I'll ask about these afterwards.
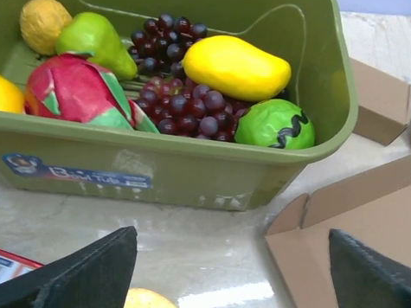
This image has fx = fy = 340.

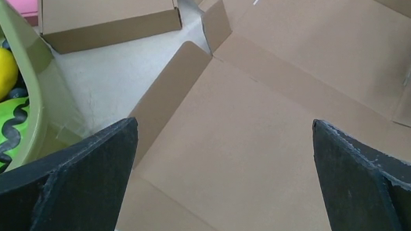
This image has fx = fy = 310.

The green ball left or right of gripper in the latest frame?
Left
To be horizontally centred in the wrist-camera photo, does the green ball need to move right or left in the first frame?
Left
